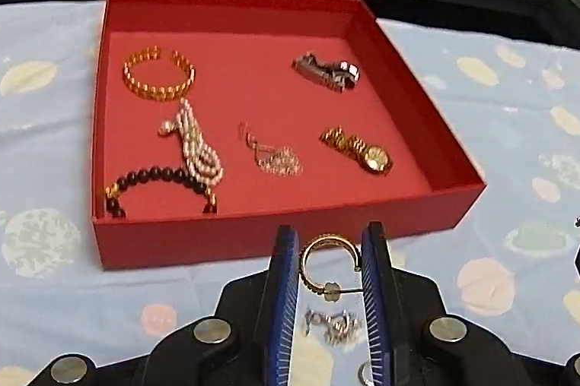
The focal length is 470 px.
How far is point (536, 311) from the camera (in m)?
0.289
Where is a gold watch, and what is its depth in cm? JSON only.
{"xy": [370, 157], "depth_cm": 34.7}
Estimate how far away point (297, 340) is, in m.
0.237
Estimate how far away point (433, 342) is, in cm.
7.5
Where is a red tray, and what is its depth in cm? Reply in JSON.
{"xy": [243, 37], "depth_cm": 43.0}
